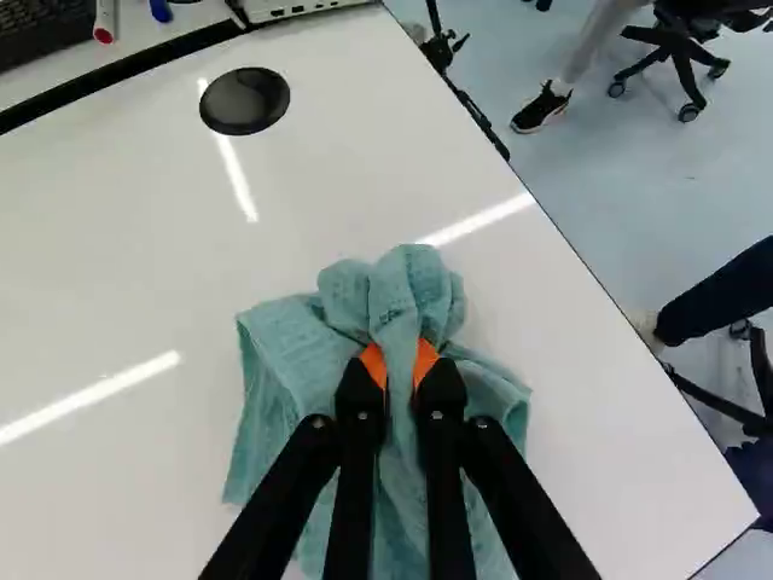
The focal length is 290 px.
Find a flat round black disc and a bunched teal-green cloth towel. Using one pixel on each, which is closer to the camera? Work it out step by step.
Flat round black disc: at (243, 100), depth ≈ 28.2 cm
Bunched teal-green cloth towel: at (418, 277), depth ≈ 15.8 cm
Comparison: 15.8 < 28.2
Closer to the camera: bunched teal-green cloth towel
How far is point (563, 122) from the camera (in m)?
1.311
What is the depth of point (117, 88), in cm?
29.0
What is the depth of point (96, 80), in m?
0.293
